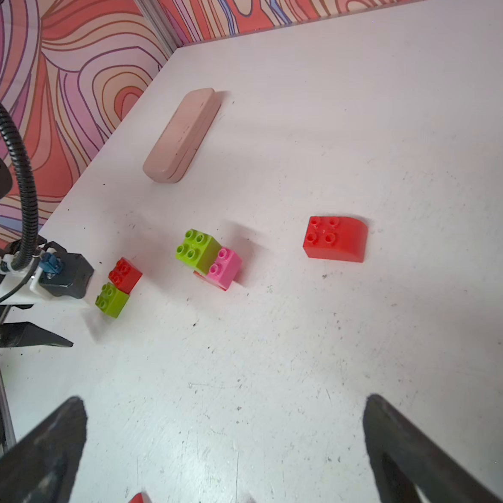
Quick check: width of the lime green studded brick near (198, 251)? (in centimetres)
3.6 centimetres
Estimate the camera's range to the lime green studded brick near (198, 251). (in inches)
10.5 inches
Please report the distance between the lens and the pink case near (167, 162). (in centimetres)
43.2 centimetres
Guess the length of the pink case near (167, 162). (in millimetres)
170 millimetres
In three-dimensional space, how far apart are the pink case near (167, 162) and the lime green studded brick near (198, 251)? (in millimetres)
215 millimetres
